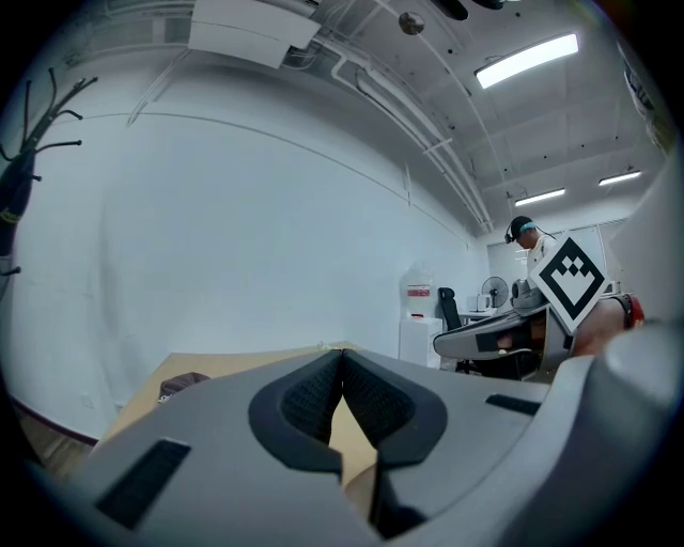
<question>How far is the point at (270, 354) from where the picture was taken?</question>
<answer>That's 80.7 centimetres.</answer>
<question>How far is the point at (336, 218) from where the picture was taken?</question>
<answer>That's 125.3 centimetres.</answer>
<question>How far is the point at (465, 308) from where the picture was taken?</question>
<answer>That's 265.1 centimetres.</answer>
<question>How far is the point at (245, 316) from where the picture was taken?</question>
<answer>That's 81.1 centimetres.</answer>
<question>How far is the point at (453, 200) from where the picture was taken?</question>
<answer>That's 321.2 centimetres.</answer>
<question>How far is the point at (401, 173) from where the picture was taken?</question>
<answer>That's 197.0 centimetres.</answer>
